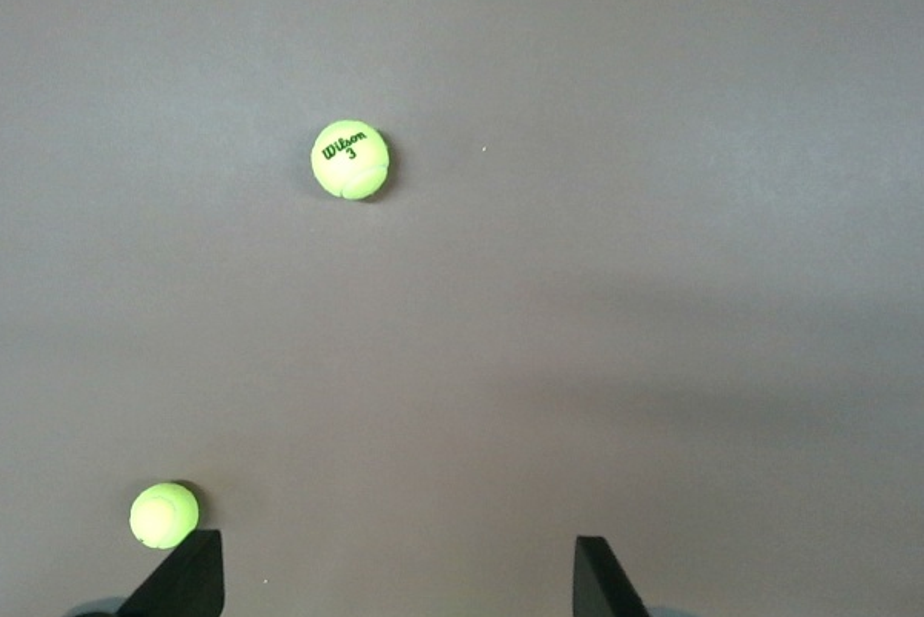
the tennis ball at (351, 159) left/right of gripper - Left.
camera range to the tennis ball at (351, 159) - 0.513 m.
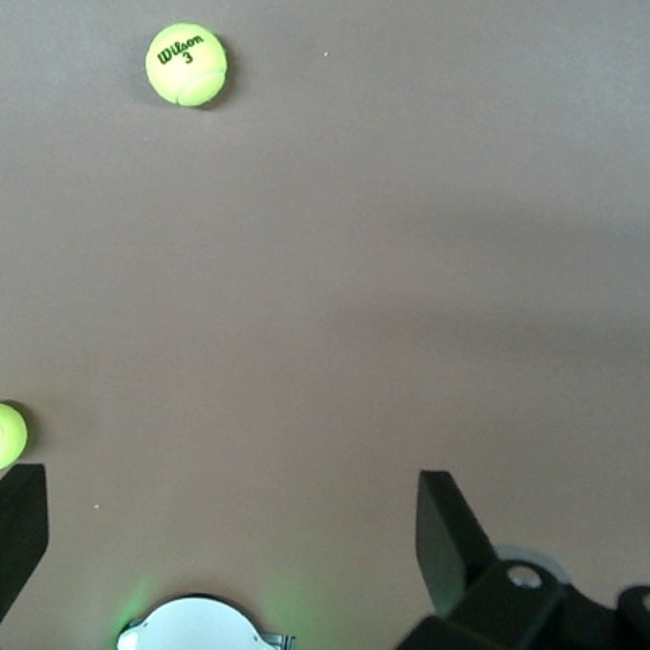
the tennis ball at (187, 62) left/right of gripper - Left.
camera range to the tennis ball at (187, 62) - 0.519 m.
